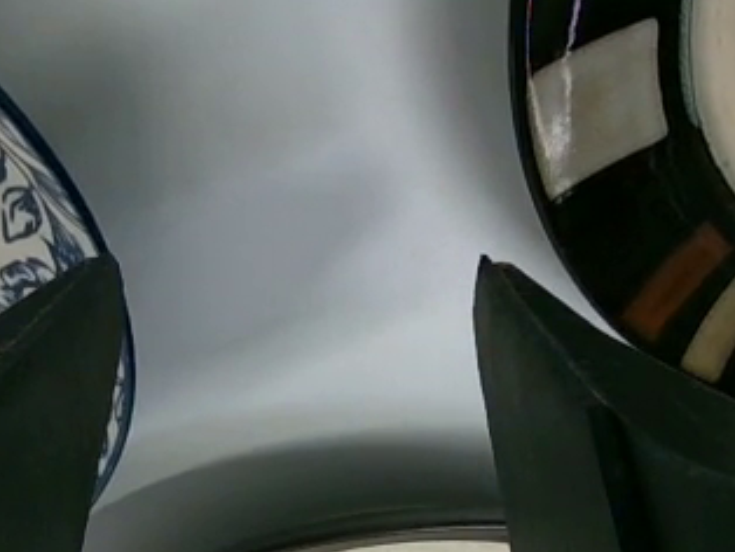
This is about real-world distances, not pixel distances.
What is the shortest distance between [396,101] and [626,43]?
0.145 feet

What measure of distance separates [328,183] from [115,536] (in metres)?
0.130

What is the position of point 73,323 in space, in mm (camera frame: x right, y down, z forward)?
(-40, 6, 125)

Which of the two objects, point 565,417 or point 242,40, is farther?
point 242,40

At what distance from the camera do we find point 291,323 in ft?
0.684

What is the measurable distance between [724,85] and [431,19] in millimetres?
54

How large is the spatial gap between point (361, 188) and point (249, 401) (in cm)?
6.7

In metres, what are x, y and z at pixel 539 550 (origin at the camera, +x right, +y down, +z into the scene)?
(0.020, 0.032, 0.113)

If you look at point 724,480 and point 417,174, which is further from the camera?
point 417,174

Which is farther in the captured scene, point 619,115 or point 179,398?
point 179,398

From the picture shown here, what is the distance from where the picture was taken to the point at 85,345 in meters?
0.130

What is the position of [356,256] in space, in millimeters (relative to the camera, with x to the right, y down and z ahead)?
(-2, -5, 197)

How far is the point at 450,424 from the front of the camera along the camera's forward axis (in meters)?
0.237

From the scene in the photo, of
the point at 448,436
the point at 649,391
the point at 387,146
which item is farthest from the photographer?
the point at 448,436

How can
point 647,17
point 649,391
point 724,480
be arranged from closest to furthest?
1. point 724,480
2. point 649,391
3. point 647,17

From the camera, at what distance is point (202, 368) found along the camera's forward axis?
0.215m

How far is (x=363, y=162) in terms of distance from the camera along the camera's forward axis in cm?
18.0

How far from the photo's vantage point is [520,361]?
0.389 ft

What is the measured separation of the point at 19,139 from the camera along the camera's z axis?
0.474 feet

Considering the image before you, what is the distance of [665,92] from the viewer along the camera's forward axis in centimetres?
15.8

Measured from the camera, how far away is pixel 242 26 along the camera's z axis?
6.23 inches

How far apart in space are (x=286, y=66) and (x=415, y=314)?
0.229 feet

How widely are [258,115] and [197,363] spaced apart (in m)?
0.069
